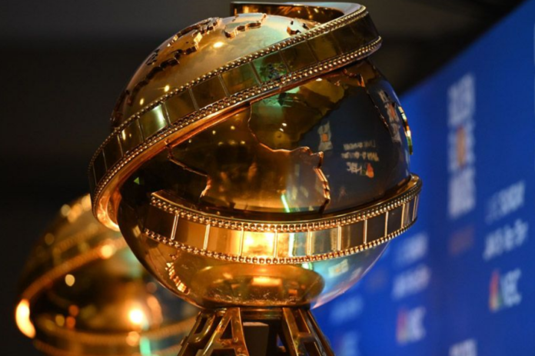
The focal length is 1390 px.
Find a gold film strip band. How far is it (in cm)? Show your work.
Location: (234, 90)
Edge pixels: (91, 164), (370, 21)
Apparent size = √((370 − 91)² + (164 − 21)²) = 314 px
True size ≈ 41.6 cm
Depth = focal length × true size ÷ apparent size = 1390 × 41.6 ÷ 314 = 184.2 cm
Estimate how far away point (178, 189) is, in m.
1.840
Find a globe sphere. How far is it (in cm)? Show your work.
Location: (258, 160)
Edge pixels: (124, 236), (387, 84)
Apparent size = √((387 − 124)² + (236 − 84)²) = 304 px
True size ≈ 40.4 cm
Depth = focal length × true size ÷ apparent size = 1390 × 40.4 ÷ 304 = 184.7 cm
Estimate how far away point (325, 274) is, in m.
1.887
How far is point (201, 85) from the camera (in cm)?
183.9
